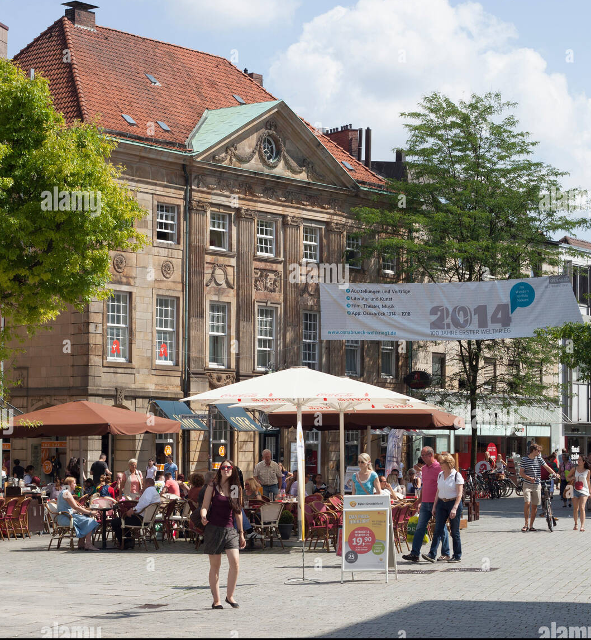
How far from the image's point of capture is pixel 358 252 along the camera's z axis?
154 ft

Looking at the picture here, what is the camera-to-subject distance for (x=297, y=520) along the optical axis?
22742mm

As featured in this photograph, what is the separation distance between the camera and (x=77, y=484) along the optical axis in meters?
35.8

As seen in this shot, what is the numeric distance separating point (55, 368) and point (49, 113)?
1417 cm

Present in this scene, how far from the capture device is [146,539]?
23166 millimetres

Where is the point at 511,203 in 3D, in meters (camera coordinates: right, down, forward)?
(8.03, -4.35, 43.75)

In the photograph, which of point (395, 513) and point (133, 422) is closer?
point (395, 513)

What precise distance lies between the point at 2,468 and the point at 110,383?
13.7 ft

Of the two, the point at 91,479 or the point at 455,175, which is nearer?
the point at 91,479

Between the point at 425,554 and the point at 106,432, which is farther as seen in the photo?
the point at 106,432

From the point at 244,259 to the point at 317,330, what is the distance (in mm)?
4779

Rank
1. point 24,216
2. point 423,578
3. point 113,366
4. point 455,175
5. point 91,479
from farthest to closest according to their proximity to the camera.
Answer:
point 455,175 → point 113,366 → point 91,479 → point 24,216 → point 423,578

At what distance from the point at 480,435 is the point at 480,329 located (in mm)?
21459

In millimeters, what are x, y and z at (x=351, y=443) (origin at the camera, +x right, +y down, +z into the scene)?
(2277, 4992, 47960)

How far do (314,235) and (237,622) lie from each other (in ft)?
112

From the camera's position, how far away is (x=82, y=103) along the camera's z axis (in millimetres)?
38563

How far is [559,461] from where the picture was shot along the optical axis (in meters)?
51.2

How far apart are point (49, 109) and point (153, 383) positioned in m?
15.2

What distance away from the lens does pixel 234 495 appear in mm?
13747

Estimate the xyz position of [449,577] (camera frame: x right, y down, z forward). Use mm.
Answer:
(2161, 3605, 16554)

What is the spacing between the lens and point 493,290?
34228 mm

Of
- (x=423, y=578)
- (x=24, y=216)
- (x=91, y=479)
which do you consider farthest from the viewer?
(x=91, y=479)

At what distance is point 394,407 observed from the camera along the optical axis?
21842 mm
